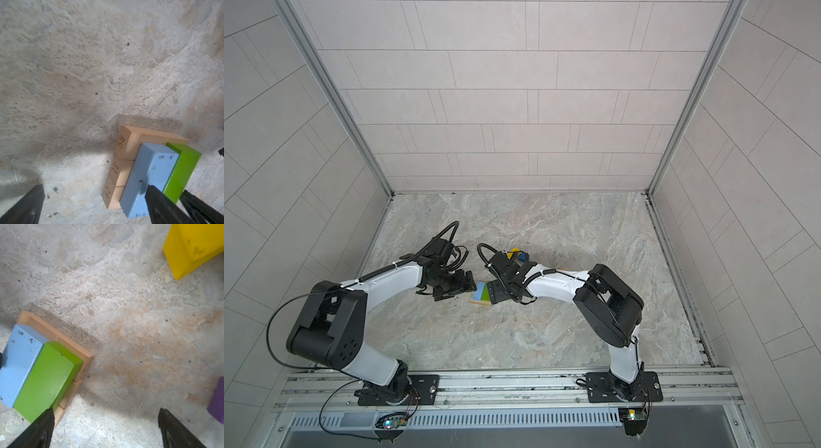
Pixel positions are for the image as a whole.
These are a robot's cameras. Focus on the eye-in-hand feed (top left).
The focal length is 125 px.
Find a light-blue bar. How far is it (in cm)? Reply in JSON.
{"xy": [149, 174], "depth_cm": 9.6}
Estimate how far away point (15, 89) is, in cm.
7.4
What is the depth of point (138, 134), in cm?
9.9
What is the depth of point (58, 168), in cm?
10.1
